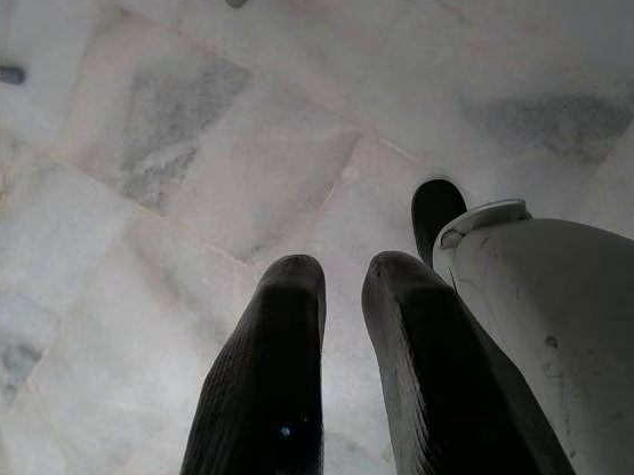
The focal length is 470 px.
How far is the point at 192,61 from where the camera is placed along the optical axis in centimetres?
68.2

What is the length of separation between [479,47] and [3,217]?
2.572 ft

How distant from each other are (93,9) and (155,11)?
0.109 metres

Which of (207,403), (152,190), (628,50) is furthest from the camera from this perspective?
(152,190)

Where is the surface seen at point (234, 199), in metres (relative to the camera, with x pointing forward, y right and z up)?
(0.685, -0.121, 0.056)

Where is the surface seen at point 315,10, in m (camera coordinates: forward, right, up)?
(0.645, -0.002, 0.316)

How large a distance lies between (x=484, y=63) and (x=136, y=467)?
2.658 ft

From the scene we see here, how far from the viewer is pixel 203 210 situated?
69.5 centimetres

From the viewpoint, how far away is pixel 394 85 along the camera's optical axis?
0.634m

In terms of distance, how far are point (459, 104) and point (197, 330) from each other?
503 mm

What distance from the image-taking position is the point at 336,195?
65.7 cm

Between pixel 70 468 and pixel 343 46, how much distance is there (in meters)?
0.810

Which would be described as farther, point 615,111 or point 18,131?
point 18,131

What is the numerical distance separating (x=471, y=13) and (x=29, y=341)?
0.852 meters

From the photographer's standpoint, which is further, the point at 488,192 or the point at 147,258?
the point at 147,258

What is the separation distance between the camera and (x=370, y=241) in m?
0.652

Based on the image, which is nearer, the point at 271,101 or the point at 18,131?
the point at 271,101

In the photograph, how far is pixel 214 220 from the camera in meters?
0.694

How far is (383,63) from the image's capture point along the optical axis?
635 mm

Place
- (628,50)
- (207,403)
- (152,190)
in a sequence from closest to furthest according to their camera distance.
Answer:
(207,403) < (628,50) < (152,190)

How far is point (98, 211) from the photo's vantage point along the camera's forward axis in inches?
28.73

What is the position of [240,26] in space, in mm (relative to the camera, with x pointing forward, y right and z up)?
(665, -110, 303)

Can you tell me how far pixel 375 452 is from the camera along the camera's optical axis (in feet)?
2.200
